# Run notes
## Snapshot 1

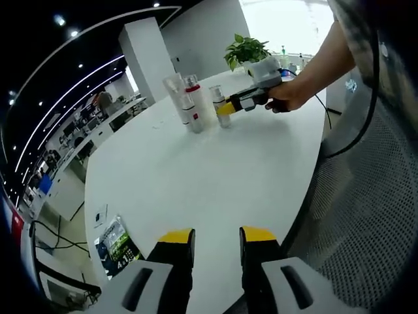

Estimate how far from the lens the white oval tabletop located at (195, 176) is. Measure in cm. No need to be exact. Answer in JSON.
{"answer_cm": 28}
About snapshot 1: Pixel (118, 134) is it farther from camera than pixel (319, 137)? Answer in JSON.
{"answer": true}
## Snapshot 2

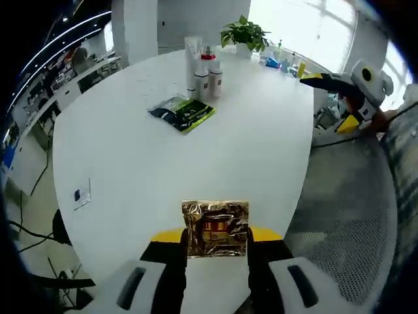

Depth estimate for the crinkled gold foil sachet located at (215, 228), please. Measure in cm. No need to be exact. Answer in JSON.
{"answer_cm": 11}
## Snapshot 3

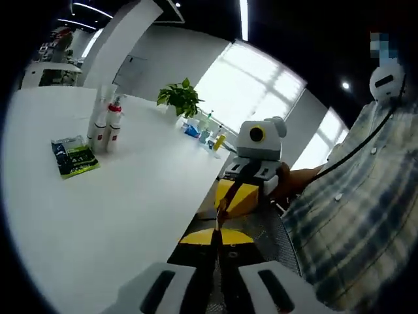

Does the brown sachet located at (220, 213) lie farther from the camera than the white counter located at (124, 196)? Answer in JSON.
{"answer": false}
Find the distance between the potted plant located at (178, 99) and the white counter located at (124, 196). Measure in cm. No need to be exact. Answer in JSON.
{"answer_cm": 96}
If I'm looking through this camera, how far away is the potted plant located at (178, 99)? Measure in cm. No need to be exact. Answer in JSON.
{"answer_cm": 99}
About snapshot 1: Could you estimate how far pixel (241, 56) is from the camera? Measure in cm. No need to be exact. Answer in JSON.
{"answer_cm": 80}
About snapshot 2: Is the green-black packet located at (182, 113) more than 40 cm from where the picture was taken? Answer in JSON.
{"answer": false}
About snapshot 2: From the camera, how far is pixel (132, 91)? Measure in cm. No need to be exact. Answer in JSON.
{"answer_cm": 40}
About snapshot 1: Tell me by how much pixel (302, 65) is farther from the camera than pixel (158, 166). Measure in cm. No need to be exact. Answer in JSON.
{"answer_cm": 60}
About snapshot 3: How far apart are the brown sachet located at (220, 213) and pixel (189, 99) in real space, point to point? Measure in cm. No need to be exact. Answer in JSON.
{"answer_cm": 112}
